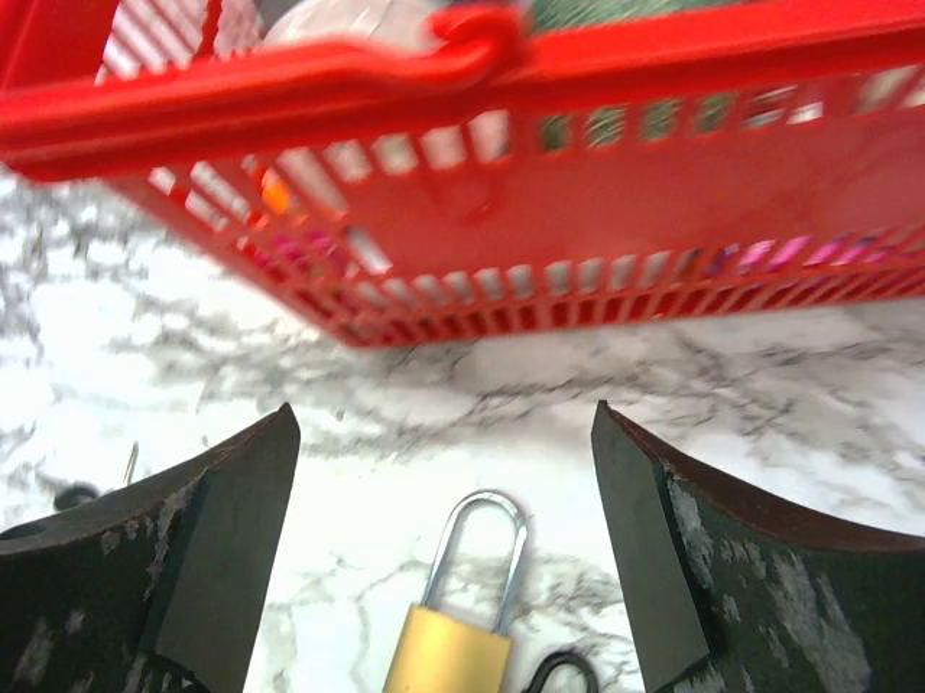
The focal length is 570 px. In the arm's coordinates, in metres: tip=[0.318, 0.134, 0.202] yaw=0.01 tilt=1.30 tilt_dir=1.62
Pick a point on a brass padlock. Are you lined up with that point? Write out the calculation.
Brass padlock: pixel (444, 656)
Going straight down, the gripper lands at: (504, 521)
Error right in the image ≈ -0.032 m
Error up in the image ≈ -0.068 m
Image right, in the arm's axes = (cos(yaw), sin(yaw)) = (cos(0.01), sin(0.01)) = (1.000, 0.010)
Image up, in the arm's axes = (-sin(yaw), cos(yaw)) = (-0.010, 1.000)
Move = error right × image right + error up × image up = -0.032 × (1.000, 0.010) + (-0.068) × (-0.010, 1.000) = (-0.031, -0.068) m
New position = tip + move = (0.318, 0.134) + (-0.031, -0.068) = (0.287, 0.066) m
Length of the move = √((-0.031)² + (-0.068)²) = 0.075 m
Lined up (within 0.02 m)? 0.075 ≥ 0.02, so no
